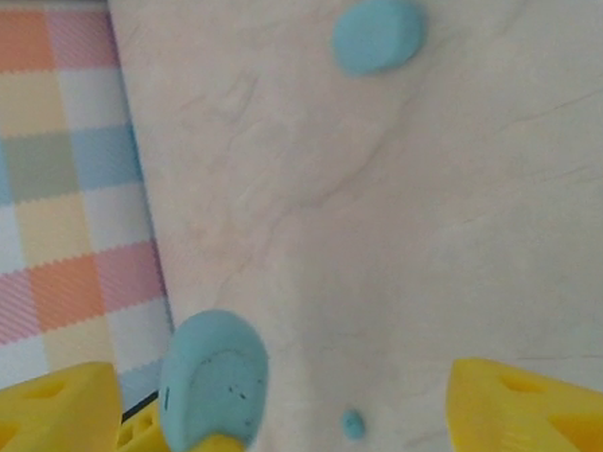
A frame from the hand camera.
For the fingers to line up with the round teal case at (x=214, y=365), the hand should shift one inch left.
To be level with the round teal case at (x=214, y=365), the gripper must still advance three inches.
